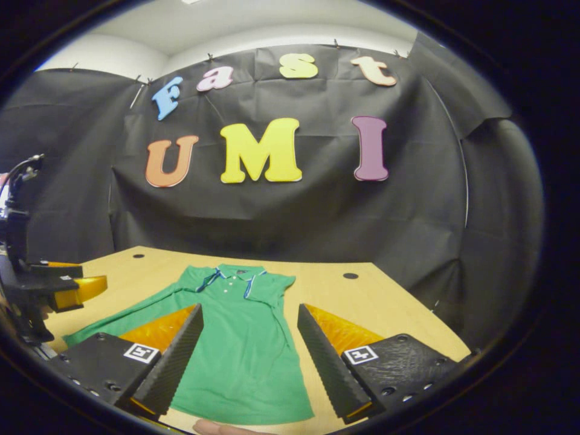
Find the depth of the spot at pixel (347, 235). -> About 75.1 cm.
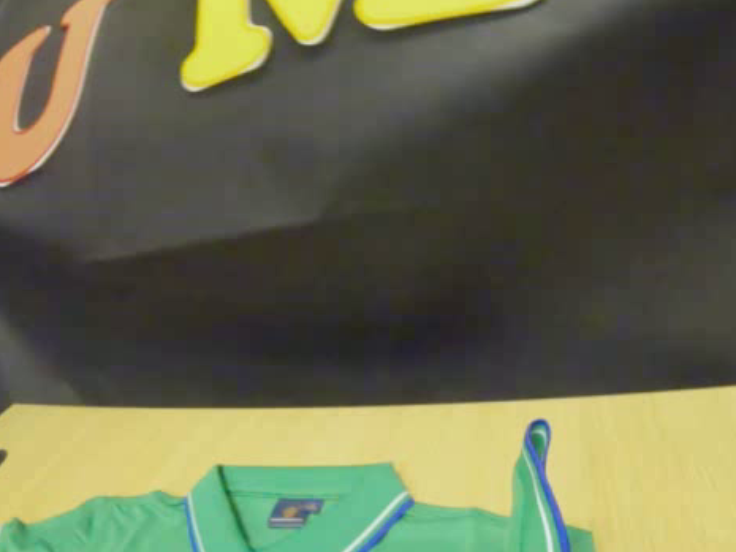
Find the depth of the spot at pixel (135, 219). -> About 49.4 cm.
